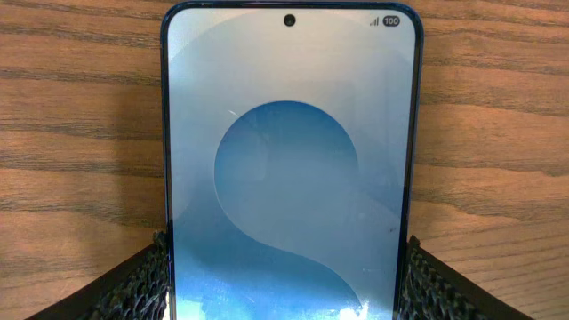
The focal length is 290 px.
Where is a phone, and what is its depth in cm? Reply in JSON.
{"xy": [291, 75], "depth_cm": 8.3}
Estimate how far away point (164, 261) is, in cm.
8.8
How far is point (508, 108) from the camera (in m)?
0.12
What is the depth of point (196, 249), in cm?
8.8
